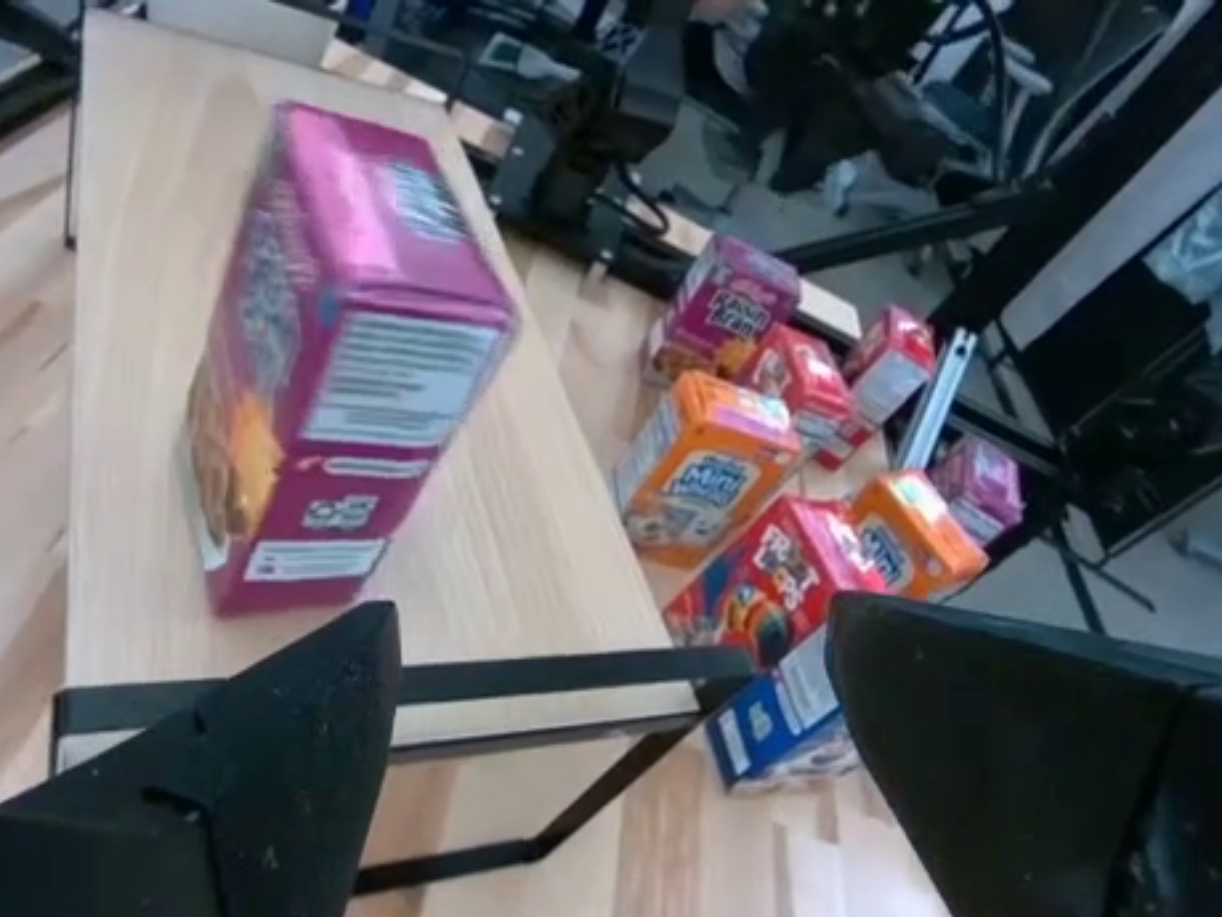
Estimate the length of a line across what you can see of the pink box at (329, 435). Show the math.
Real size ≈ 13.3 cm
Endpoints: (280, 606), (416, 139)
Size in the image = sqrt((416 - 280)^2 + (606 - 139)^2) = 486 px
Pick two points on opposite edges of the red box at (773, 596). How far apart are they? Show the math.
Real size ≈ 6.5 cm
Endpoints: (736, 543), (803, 638)
Size in the image = sqrt((803 - 736)^2 + (638 - 543)^2) = 116 px
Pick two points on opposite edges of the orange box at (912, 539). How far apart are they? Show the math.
Real size ≈ 7.5 cm
Endpoints: (871, 485), (950, 589)
Size in the image = sqrt((950 - 871)^2 + (589 - 485)^2) = 131 px
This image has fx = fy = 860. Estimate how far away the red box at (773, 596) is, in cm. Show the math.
Distance = focal length * real size / size in the image = 860 * 6.5 / 116 = 48.2 cm
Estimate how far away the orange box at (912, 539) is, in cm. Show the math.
Distance = focal length * real size / size in the image = 860 * 7.5 / 131 = 49.2 cm
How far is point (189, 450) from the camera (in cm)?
27.1
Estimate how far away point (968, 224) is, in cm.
73.1
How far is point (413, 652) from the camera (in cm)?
26.9
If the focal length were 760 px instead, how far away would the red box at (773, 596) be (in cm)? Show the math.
Distance = focal length * real size / size in the image = 760 * 6.5 / 116 = 42.6 cm
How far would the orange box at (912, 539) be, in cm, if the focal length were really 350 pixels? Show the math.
Distance = focal length * real size / size in the image = 350 * 7.5 / 131 = 20.0 cm
